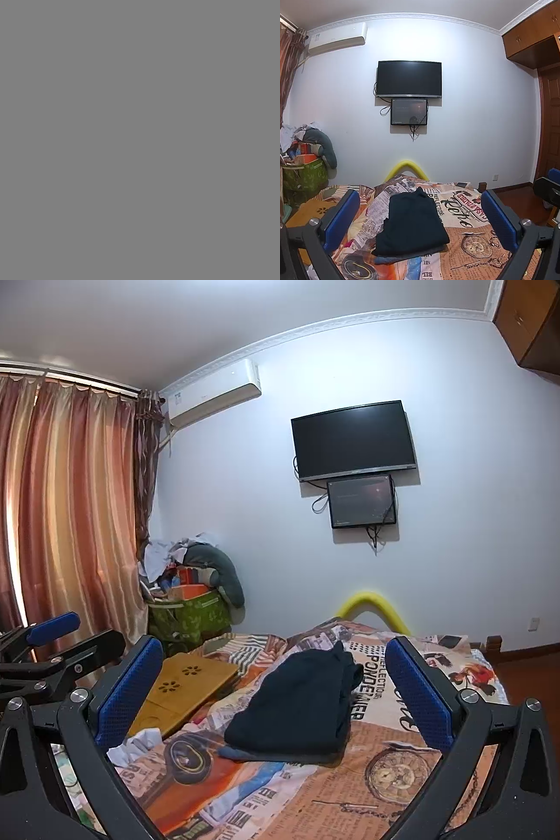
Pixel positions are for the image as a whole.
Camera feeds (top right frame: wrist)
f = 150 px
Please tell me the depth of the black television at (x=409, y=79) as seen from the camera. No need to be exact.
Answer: approx. 1.48 m
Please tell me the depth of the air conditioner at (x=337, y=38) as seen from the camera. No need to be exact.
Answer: approx. 1.20 m
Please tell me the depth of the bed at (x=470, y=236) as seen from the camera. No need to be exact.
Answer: approx. 0.49 m
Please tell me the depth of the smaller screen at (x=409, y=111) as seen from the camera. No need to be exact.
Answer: approx. 1.54 m
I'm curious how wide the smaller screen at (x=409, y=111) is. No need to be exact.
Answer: approx. 0.41 m
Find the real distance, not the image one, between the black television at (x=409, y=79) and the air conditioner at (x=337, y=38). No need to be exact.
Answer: approx. 1.11 m
